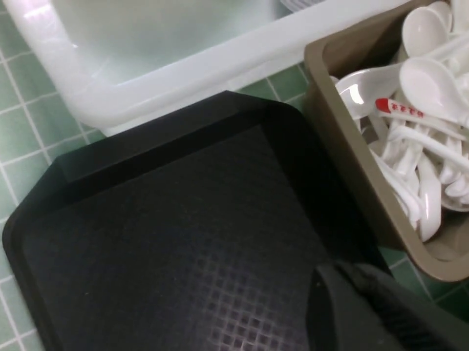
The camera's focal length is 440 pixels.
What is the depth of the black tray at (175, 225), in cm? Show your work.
Real size ~ 30.8 cm
Edges: (30, 312), (345, 189)
Size in the image = sqrt((345 - 30)**2 + (312 - 189)**2) = 338 px
Distance = focal length * real size / size in the image = 440 * 30.8 / 338 = 40.1 cm
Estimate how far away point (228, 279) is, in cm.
39.8
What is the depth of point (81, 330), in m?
0.370
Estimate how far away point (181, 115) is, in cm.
40.2
